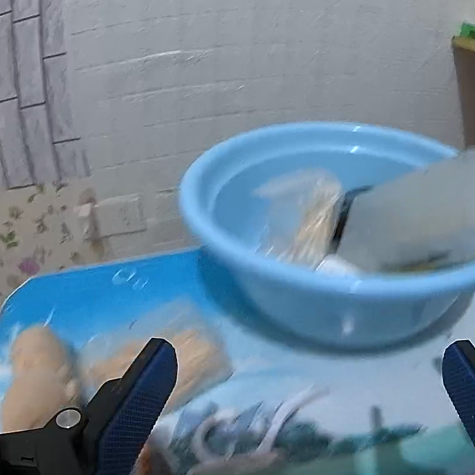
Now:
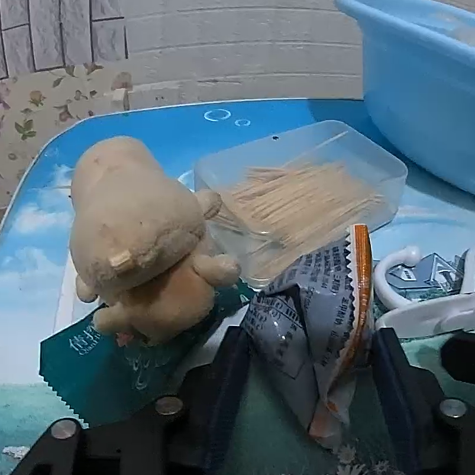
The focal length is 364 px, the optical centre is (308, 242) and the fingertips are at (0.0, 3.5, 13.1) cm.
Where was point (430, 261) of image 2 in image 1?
[254, 410]
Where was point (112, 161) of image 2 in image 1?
[27, 355]
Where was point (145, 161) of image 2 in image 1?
[47, 355]
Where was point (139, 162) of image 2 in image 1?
[42, 358]
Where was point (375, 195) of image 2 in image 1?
[220, 355]
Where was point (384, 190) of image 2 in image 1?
[229, 349]
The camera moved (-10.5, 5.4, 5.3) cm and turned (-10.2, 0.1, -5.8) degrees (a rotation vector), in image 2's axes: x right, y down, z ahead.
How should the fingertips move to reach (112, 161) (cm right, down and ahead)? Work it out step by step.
Match in image 1: (27, 355)
Lens distortion: too large to triangulate
Depth ≈ 12.5 cm
Right of the camera ≈ -7.7 cm
Down from the camera ≈ -3.2 cm
Offset = (right, down, depth) - fingertips = (-7.7, -3.2, 12.5) - (0.0, 3.5, 13.1) = (-7.7, -6.7, -0.6) cm
Between the fingers? no
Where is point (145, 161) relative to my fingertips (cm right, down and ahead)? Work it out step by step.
Match in image 1: (47, 355)
Lens distortion: too large to triangulate
Depth ≈ 13.4 cm
Right of the camera ≈ -6.6 cm
Down from the camera ≈ -3.3 cm
Offset = (right, down, depth) - fingertips = (-6.6, -3.3, 13.4) - (0.0, 3.5, 13.1) = (-6.6, -6.8, 0.3) cm
Between the fingers? no
